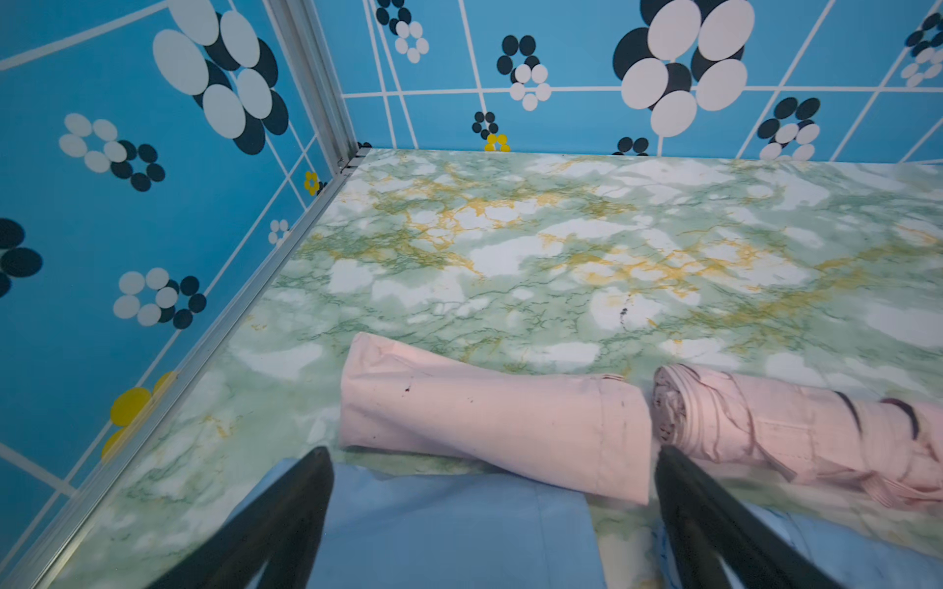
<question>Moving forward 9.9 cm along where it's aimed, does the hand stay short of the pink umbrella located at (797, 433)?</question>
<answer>nope</answer>
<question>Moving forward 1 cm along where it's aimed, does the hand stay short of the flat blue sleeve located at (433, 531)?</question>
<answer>yep</answer>
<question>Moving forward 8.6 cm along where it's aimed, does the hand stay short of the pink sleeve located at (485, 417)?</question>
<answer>nope</answer>
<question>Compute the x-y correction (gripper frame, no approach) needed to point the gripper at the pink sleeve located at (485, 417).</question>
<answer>The sideways and vertical offset from the gripper's axis to the pink sleeve located at (485, 417) is 0.1 cm to the left and 5.8 cm down.</answer>
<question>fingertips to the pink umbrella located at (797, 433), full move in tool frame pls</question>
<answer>It's 16.2 cm to the right, 5.9 cm down and 5.7 cm forward in the gripper's frame.</answer>
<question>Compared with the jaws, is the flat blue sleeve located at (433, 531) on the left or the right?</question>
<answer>That's left.</answer>
